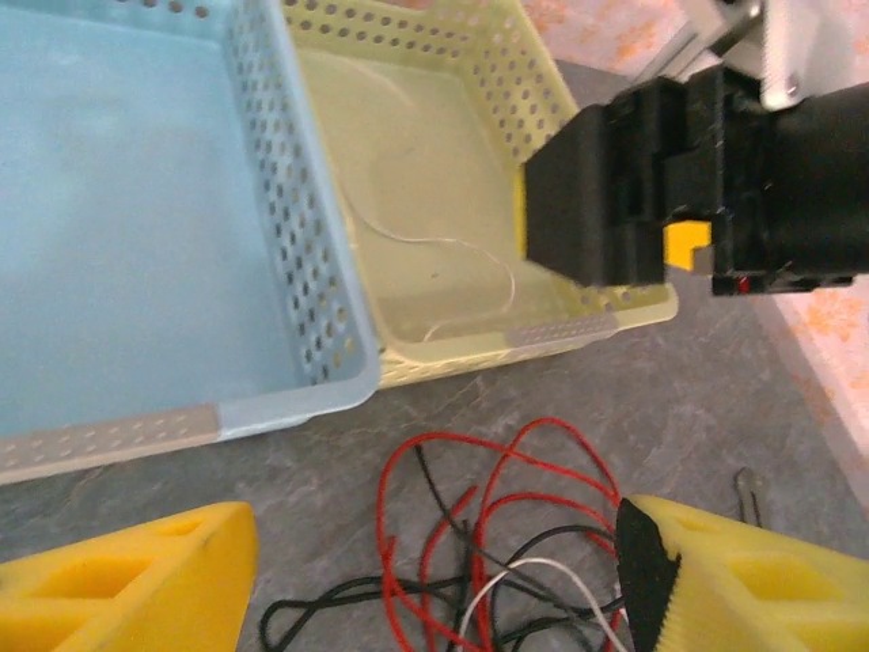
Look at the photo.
**Stitching this image onto the right end of a panorama, would the blue basket near (182, 291) sit nearer the stitch line than the far edge?**
yes

**Assuming grippers parked at each side edge of the image and the closer one picks things up, will the left gripper pick up the blue basket near (182, 291)?**
yes

